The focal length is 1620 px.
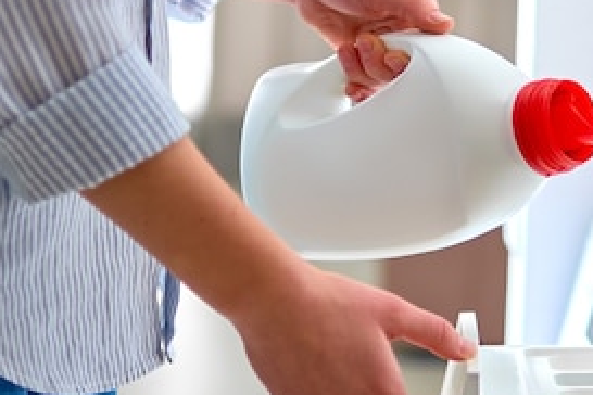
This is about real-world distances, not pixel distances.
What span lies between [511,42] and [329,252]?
322cm

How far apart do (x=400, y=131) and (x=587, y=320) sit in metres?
0.50

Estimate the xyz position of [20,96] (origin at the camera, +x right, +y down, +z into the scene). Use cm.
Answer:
(-11, -4, 66)

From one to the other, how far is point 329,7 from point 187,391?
269 cm

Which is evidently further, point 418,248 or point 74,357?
point 418,248

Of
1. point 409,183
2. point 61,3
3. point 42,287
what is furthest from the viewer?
point 409,183

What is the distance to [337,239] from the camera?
3.11ft

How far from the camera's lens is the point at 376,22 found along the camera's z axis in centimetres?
97

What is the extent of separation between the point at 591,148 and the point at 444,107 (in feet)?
0.29

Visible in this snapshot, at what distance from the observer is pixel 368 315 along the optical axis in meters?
0.70

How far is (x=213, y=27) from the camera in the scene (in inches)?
164

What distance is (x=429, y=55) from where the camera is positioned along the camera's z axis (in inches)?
36.0

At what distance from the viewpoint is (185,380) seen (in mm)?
3673

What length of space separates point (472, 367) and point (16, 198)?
0.85 ft

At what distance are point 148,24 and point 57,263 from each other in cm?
14

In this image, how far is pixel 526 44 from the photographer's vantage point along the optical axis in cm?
158

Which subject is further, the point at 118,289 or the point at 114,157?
the point at 118,289

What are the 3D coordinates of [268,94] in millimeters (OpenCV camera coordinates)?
(-17, -64, 1006)

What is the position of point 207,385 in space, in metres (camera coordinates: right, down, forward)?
(-0.20, 0.42, 3.64)

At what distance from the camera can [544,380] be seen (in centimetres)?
91

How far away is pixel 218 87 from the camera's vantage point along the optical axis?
4.20m

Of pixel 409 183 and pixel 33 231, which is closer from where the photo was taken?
pixel 33 231

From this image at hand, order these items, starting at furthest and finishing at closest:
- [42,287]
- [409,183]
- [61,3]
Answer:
[409,183] → [42,287] → [61,3]
